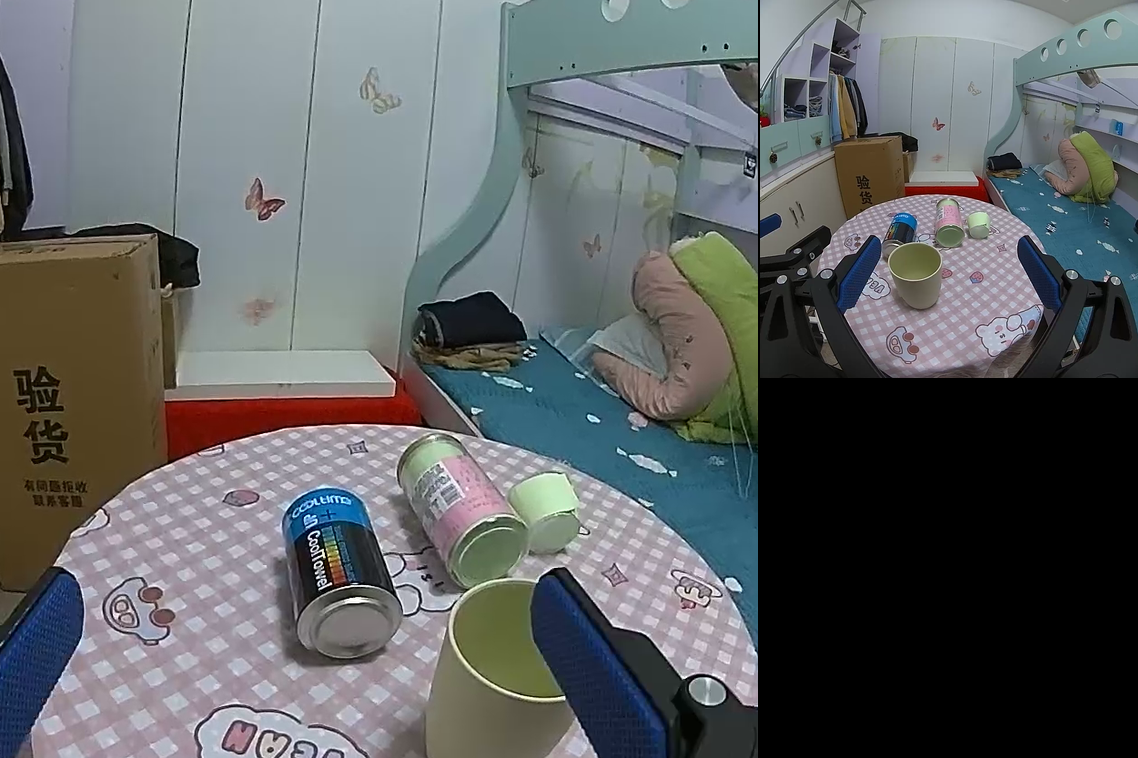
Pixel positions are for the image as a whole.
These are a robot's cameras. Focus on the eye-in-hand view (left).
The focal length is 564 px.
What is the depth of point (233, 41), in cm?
144.4
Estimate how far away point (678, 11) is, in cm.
74.8
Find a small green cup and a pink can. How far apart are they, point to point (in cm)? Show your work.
Small green cup: at (548, 507), depth: about 42.5 cm
Pink can: at (458, 520), depth: about 39.3 cm
Gap across the image: about 8.8 cm
Depth gap = 42.5 - 39.3 = 3.2 cm
Total distance = sqrt(gap across the image^2 + depth gap^2) = sqrt(8.8^2 + 3.2^2) = 9.4 cm
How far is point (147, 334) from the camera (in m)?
1.176
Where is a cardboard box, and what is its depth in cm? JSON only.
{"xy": [57, 397], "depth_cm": 109.8}
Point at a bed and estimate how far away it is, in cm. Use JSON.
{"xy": [713, 479], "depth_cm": 112.4}
